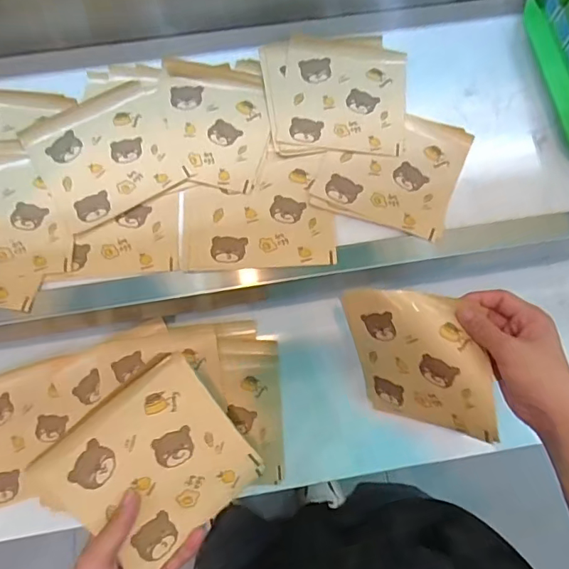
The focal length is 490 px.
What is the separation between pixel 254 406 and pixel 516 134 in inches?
16.97

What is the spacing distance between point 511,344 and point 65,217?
0.450 m

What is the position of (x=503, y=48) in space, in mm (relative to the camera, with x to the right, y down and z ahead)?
(256, -275, 576)

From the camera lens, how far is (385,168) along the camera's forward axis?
539mm

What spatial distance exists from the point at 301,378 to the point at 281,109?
0.311 metres

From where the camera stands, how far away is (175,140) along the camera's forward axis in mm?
547

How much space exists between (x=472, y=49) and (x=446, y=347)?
14.54 inches

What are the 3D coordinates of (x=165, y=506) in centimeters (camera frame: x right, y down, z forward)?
(-10.4, 19.4, 43.1)

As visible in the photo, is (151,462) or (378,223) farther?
(378,223)

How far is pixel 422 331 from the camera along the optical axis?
0.452m

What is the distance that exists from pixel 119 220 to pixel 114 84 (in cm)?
17.3

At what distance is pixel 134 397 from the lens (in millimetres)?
431

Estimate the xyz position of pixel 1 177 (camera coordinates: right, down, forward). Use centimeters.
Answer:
(-30.5, -11.6, 53.4)

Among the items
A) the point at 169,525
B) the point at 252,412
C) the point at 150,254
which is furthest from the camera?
the point at 252,412

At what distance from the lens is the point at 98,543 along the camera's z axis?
0.394m

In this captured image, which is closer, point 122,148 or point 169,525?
point 169,525

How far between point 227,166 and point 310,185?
92 millimetres

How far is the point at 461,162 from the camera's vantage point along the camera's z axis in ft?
1.775

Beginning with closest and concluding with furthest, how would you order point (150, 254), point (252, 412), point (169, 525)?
point (169, 525)
point (150, 254)
point (252, 412)

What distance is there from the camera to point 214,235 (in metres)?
0.509

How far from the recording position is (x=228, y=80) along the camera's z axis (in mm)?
574

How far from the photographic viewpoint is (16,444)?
56.2 centimetres

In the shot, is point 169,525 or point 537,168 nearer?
point 169,525
